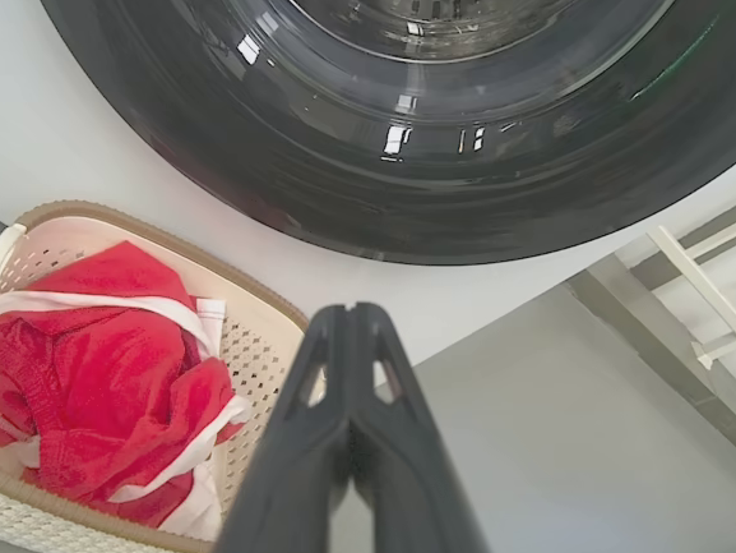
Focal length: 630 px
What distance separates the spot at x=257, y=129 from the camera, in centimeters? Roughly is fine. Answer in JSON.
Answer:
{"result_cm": 45}
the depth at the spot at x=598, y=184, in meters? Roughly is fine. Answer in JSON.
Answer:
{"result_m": 0.43}
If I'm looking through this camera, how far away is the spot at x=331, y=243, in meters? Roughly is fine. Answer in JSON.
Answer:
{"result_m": 0.47}
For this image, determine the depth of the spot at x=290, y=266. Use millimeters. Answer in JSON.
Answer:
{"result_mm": 533}
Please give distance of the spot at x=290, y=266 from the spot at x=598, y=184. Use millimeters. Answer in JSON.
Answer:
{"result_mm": 256}
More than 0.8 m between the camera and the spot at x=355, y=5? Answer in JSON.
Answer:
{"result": false}
